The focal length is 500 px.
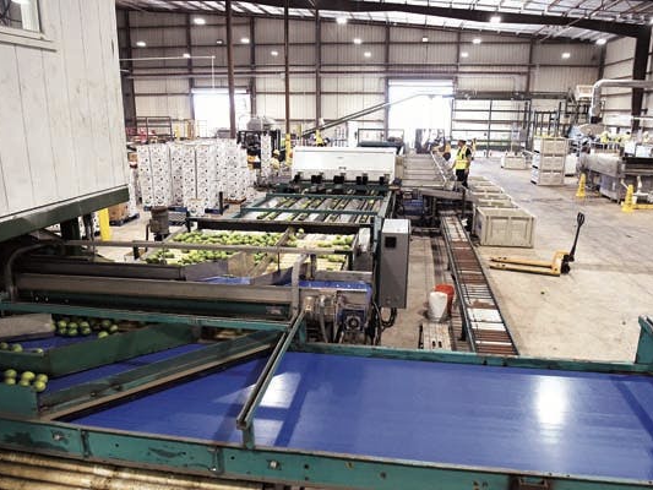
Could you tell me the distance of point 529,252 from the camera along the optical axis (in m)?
11.0

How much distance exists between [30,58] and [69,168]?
721mm

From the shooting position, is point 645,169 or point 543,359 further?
point 645,169

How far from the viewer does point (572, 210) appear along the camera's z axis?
1581 centimetres

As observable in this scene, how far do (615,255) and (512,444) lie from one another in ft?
32.2

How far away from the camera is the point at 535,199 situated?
700 inches

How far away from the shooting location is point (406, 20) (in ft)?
97.6

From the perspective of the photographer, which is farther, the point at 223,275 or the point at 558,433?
the point at 223,275

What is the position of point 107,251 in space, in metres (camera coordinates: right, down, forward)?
(-4.75, 0.15, 10.92)

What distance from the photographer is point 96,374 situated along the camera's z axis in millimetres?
3089

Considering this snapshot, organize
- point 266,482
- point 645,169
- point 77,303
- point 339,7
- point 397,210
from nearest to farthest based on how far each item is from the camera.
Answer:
point 266,482, point 77,303, point 397,210, point 645,169, point 339,7

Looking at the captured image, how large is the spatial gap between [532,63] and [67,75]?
32.7 meters

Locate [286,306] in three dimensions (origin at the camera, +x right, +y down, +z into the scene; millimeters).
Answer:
(-274, 421, 3395)

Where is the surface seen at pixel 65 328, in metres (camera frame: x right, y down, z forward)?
(-1.82, 0.58, 3.52)

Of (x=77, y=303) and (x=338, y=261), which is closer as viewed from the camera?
(x=77, y=303)

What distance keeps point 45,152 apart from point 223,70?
33041 millimetres

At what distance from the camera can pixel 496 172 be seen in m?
25.9

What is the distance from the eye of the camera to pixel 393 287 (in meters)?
4.56

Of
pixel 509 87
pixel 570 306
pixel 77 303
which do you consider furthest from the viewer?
pixel 509 87

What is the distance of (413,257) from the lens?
35.5 feet

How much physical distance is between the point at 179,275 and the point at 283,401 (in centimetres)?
130

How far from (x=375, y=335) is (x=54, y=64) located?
3.50 meters

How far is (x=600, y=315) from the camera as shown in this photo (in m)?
7.44
